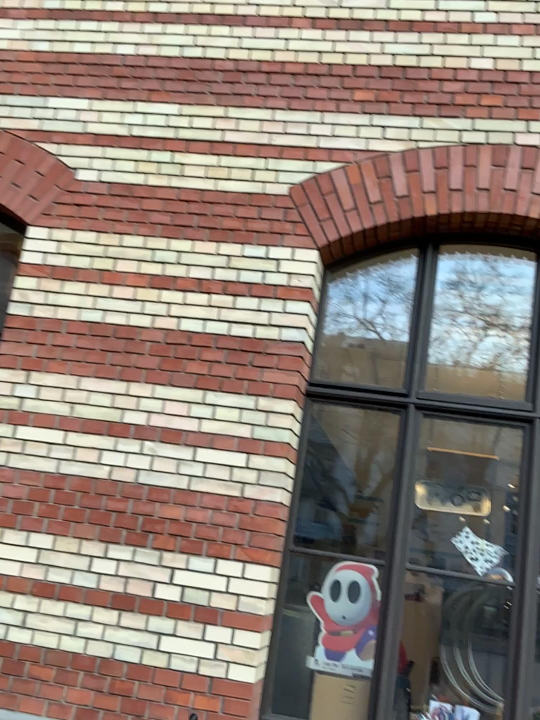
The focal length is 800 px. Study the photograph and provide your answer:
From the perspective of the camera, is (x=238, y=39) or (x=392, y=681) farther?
(x=238, y=39)

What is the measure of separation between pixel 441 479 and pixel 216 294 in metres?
1.43

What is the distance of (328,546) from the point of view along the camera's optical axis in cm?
400

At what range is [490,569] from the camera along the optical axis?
3.74 metres

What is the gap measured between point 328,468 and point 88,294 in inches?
59.1

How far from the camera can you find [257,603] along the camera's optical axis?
11.8 ft

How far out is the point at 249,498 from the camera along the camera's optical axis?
3.73 metres

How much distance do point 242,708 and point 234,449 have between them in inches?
44.5

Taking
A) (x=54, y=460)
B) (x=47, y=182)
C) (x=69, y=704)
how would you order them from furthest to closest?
1. (x=47, y=182)
2. (x=54, y=460)
3. (x=69, y=704)

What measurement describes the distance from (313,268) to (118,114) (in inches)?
55.9

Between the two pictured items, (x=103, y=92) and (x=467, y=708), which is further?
(x=103, y=92)

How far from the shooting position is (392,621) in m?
3.77

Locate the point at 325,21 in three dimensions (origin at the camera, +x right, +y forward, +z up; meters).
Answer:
(0.30, 4.32, 1.86)

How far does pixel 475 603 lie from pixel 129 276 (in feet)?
7.59

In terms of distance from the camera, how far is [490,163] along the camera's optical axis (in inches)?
156

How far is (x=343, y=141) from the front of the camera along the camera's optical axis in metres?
4.10

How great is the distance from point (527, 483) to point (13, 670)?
2.52m

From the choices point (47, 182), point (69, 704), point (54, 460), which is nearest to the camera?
point (69, 704)

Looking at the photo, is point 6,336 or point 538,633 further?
point 6,336

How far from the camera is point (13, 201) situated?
436 centimetres

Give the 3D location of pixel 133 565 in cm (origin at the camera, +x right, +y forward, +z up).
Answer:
(-62, 373, -94)

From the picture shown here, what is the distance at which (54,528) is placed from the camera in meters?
3.84

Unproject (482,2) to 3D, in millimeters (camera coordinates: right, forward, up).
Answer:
(1138, 4183, 1914)
